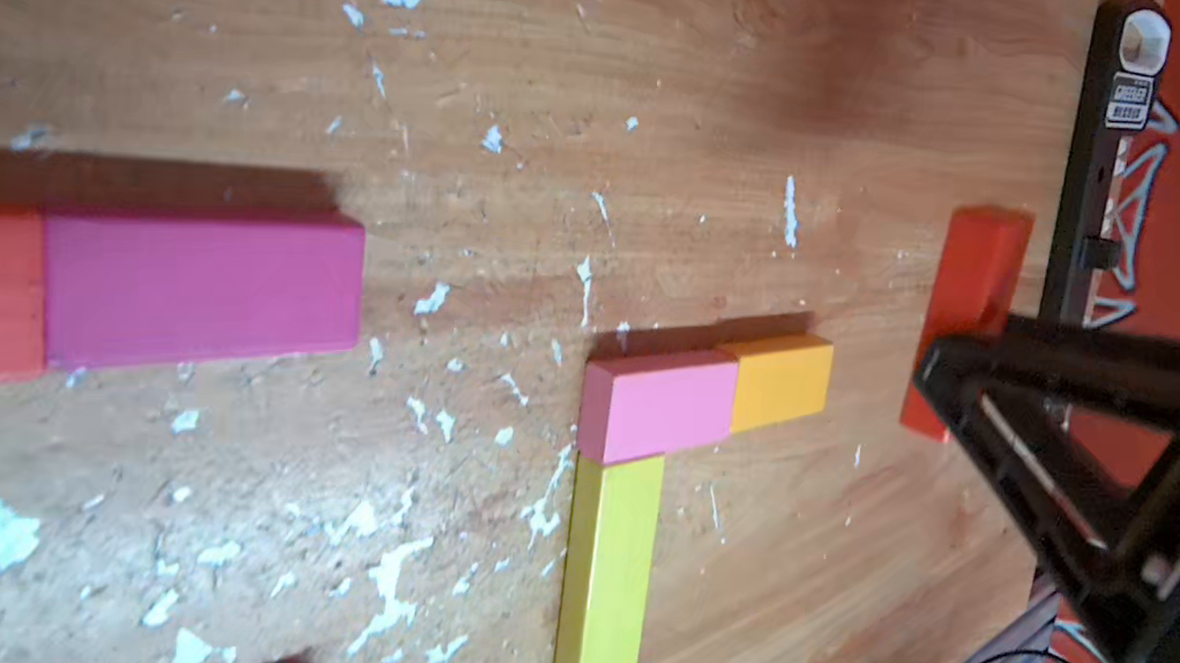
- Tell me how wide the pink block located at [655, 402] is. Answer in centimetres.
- That'd be about 3.2 centimetres.
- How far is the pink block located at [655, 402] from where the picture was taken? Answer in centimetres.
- The camera is 25.8 centimetres from the pink block located at [655, 402].
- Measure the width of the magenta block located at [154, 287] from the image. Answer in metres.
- Roughly 0.028 metres.
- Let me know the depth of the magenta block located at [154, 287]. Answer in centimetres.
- Around 15.4 centimetres.
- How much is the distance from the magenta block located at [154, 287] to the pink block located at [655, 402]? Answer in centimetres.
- That's roughly 15.0 centimetres.
